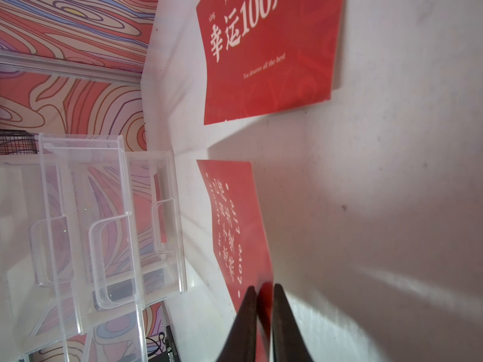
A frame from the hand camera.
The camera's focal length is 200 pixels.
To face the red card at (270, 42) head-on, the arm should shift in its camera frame up.
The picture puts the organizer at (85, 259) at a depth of 0.27m.
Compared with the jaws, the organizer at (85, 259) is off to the left.
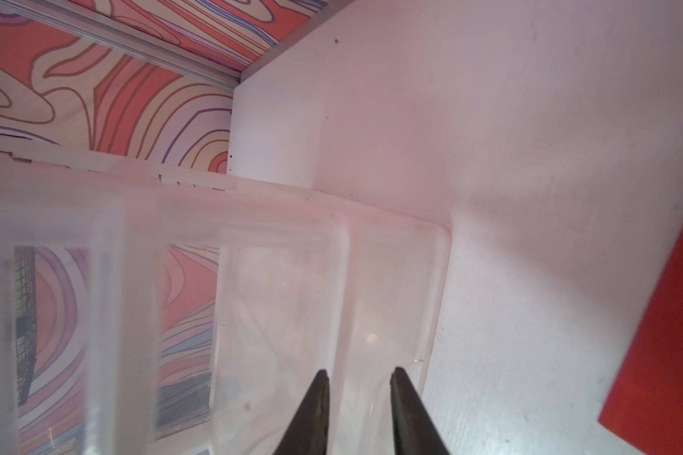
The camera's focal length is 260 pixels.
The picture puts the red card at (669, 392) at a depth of 0.09m.
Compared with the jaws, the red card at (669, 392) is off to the right.
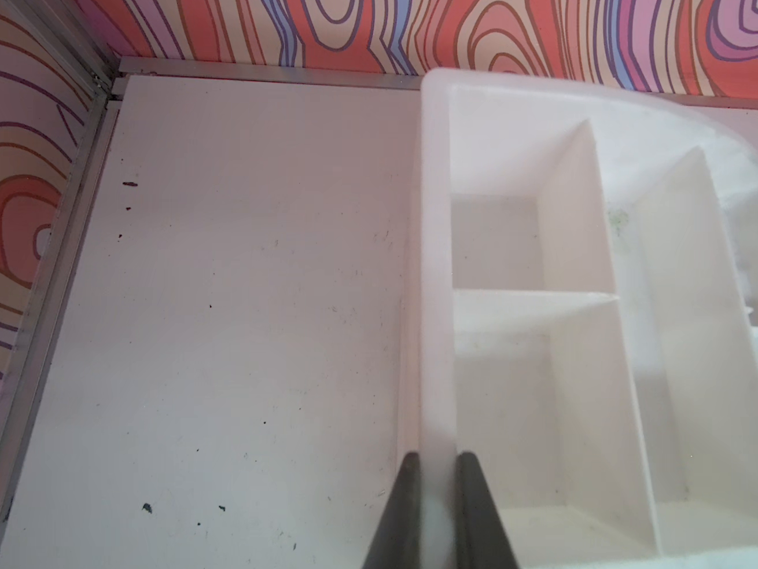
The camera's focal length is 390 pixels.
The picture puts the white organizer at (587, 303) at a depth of 0.15m.
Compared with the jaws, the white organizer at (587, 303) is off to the right.
